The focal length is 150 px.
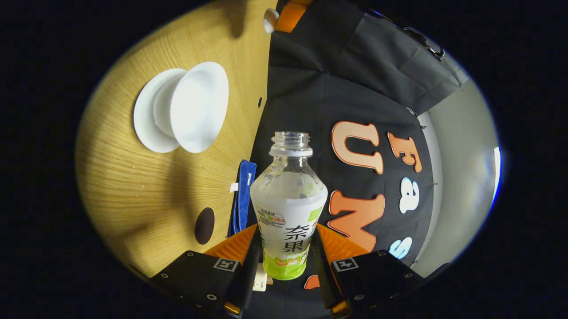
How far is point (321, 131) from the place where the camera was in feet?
1.957

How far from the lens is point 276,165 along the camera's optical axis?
3.67 inches

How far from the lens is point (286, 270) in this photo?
0.356ft

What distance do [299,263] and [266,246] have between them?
4.5cm

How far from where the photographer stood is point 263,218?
88 millimetres

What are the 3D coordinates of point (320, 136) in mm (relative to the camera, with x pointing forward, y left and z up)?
(592, -156, 133)

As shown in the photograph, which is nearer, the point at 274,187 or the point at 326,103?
the point at 274,187

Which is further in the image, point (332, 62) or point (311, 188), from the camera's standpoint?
point (332, 62)

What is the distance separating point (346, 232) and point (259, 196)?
1.944 ft

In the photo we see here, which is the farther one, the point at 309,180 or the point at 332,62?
the point at 332,62

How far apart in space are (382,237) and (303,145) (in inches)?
30.20

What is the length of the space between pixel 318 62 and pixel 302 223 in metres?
0.806

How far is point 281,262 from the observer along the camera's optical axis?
0.104 metres

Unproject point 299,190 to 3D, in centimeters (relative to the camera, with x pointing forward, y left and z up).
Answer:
(8.2, -0.9, -1.9)

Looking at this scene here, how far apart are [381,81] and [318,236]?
3.142 feet

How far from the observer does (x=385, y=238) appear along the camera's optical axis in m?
0.491

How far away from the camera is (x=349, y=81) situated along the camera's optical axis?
61.5 cm

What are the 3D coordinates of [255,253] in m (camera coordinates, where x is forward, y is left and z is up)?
(0.086, 0.022, -0.078)

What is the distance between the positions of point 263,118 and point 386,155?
652mm

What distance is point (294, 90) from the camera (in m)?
0.597

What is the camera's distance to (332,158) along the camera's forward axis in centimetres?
58.0
